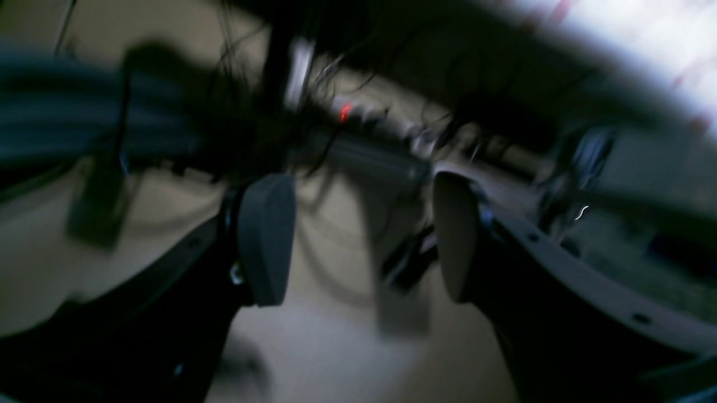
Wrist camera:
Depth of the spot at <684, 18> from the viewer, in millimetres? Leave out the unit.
150
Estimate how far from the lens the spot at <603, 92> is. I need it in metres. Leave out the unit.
0.189
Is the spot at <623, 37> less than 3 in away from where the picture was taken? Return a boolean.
false
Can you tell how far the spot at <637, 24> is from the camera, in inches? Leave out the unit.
5.9
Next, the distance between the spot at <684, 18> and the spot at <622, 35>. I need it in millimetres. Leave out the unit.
32
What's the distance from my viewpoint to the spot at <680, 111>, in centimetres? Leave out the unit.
16.5
